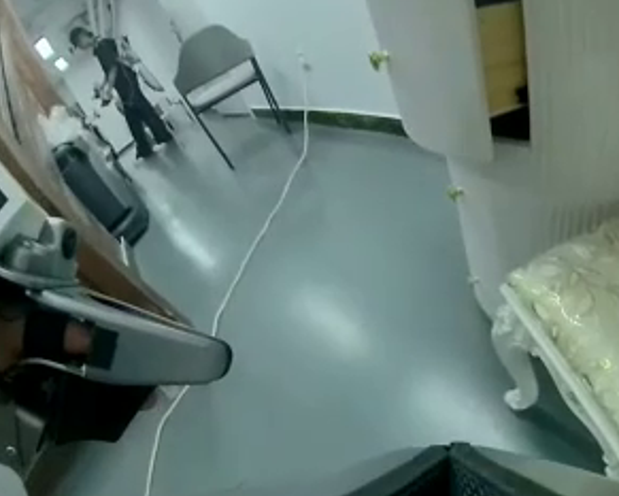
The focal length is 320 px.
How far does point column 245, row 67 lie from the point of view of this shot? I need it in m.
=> 1.946 m
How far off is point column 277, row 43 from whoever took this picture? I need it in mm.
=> 1792 mm
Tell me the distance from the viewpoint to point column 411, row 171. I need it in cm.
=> 122.2 cm
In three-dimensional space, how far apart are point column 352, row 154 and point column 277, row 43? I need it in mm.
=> 869 mm
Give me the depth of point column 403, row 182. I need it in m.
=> 1.191 m
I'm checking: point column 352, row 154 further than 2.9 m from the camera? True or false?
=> false
